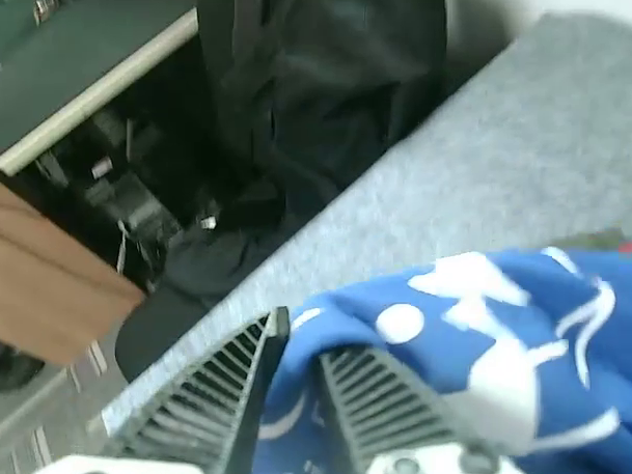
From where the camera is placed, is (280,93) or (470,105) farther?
(280,93)

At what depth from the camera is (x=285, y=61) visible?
508 mm

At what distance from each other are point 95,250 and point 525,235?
1.14m

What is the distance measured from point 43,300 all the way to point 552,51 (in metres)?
1.21

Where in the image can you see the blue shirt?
(486,323)

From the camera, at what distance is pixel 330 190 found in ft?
1.72

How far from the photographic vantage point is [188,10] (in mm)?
886

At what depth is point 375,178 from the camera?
450 millimetres

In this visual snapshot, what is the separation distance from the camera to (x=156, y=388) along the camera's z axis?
1.308 ft

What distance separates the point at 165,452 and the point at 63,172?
1.28 meters

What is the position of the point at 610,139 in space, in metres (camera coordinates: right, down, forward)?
(0.238, -0.079, 0.379)

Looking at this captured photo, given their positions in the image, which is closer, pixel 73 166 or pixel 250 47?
pixel 250 47

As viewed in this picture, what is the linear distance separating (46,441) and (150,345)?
61.0cm

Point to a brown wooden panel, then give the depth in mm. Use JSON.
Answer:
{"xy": [50, 281], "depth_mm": 1163}

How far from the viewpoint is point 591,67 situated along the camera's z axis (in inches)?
16.96

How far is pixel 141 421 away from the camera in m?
0.09

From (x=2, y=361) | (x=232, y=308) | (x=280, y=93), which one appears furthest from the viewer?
(x=2, y=361)

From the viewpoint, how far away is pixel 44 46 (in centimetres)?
107.2

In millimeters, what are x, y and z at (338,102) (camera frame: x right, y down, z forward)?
(23, -138, 481)
